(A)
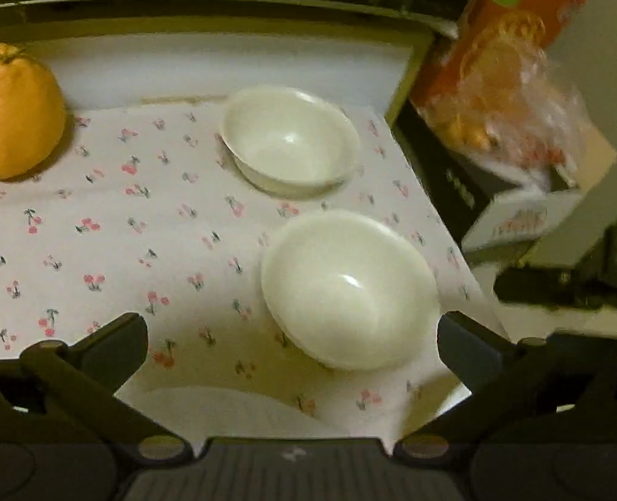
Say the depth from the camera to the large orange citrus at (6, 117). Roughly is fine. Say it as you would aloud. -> nine inches
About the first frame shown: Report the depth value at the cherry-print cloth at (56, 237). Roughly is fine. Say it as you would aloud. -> eleven inches
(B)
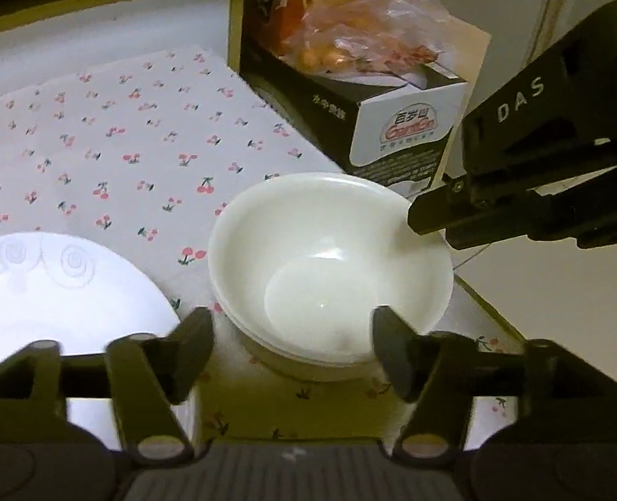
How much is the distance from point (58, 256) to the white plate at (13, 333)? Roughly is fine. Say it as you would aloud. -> two inches
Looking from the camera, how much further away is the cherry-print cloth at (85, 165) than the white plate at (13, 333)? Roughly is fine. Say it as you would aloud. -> four inches
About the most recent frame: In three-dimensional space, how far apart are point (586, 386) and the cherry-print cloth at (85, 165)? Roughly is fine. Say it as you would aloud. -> thirteen inches
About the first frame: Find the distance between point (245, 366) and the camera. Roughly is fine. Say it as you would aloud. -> ten inches
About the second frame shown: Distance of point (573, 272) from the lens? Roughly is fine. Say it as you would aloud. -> thirty inches
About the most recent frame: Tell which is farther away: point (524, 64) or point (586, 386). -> point (524, 64)
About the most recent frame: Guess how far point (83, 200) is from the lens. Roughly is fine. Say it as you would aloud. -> eleven inches
